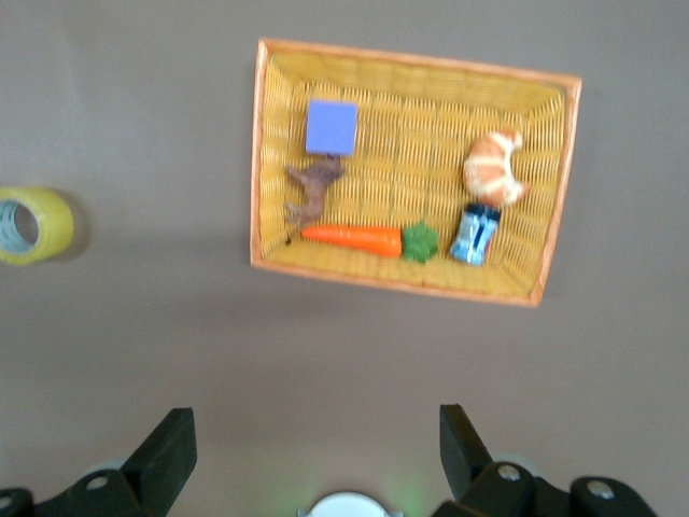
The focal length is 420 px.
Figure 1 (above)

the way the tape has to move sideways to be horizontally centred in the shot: right.
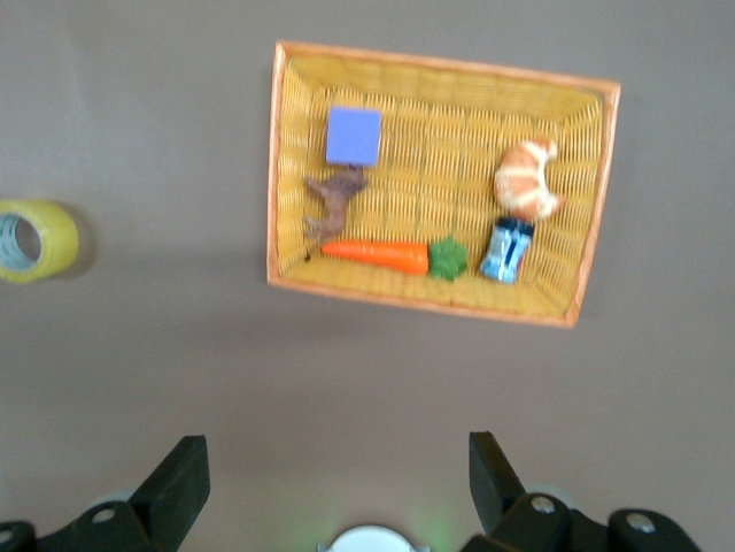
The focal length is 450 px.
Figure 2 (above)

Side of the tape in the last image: left.
